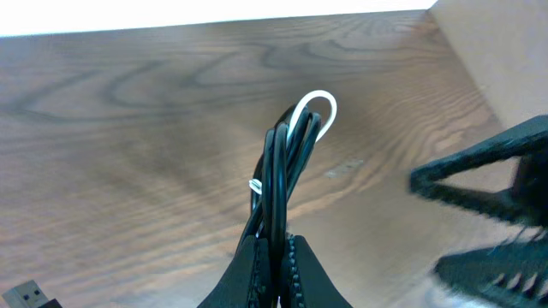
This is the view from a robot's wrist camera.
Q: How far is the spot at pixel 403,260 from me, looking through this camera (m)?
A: 0.432 meters.
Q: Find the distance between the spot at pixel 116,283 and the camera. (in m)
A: 0.290 meters.
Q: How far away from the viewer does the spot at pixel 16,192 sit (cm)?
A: 28.6 centimeters.
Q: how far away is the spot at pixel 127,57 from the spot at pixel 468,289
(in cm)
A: 43.6 centimeters.
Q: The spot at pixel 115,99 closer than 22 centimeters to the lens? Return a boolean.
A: False
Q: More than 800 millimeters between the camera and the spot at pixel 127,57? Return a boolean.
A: False
